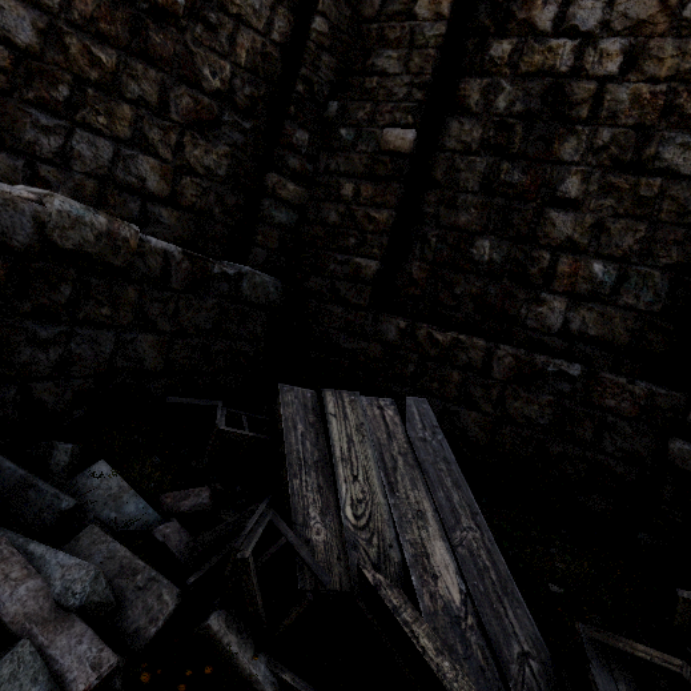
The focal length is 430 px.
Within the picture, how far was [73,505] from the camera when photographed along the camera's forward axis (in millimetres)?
2339

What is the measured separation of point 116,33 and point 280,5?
81.1 inches

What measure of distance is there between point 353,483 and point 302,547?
706mm

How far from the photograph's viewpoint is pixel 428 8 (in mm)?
5355

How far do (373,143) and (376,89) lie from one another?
0.69m

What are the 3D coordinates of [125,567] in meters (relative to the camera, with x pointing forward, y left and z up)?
(2.15, 1.14, -1.15)

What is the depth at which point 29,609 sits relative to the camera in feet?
5.25

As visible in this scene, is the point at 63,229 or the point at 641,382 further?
the point at 641,382

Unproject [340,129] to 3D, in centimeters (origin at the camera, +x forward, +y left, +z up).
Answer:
(573, 8, 287)

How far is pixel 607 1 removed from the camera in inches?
193

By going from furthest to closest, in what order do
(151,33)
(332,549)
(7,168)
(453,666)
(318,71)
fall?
(318,71) > (151,33) > (7,168) > (332,549) > (453,666)

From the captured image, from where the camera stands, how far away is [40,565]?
179 centimetres

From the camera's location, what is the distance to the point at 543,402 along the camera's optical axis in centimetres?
471

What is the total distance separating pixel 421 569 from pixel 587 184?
4.47 metres

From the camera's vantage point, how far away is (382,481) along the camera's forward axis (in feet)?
10.6

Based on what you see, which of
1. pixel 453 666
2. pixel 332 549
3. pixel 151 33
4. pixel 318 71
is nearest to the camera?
pixel 453 666

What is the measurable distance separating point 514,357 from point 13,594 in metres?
4.62

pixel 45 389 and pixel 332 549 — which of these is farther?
pixel 45 389

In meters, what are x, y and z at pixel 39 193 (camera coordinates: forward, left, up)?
(2.75, 2.01, 0.99)

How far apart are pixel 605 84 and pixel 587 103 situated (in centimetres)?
24

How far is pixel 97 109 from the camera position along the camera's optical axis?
15.4 feet

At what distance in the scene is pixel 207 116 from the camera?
17.3 ft

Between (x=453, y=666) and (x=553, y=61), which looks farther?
(x=553, y=61)
